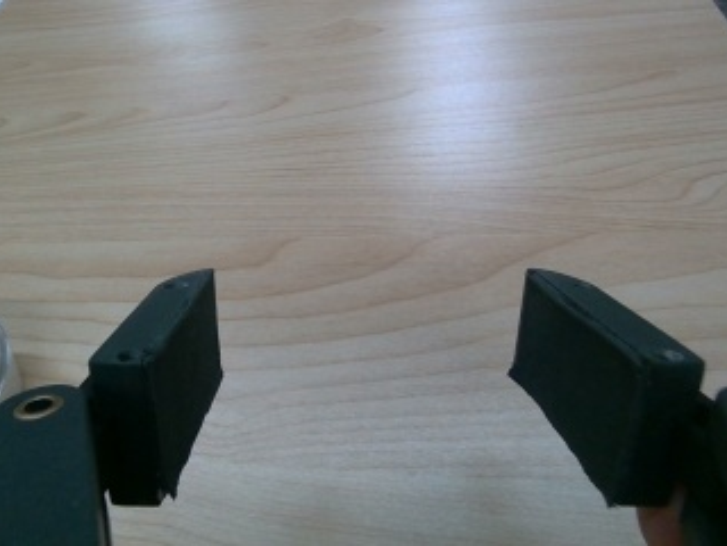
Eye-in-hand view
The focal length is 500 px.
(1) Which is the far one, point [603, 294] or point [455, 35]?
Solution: point [455, 35]
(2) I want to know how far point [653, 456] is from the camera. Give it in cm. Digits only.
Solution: 7
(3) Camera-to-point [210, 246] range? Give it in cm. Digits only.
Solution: 19
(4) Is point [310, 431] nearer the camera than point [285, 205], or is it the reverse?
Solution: point [310, 431]
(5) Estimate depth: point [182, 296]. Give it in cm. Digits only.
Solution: 8
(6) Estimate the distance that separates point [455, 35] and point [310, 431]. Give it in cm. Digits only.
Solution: 22
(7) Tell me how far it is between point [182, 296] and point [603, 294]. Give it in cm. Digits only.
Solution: 7
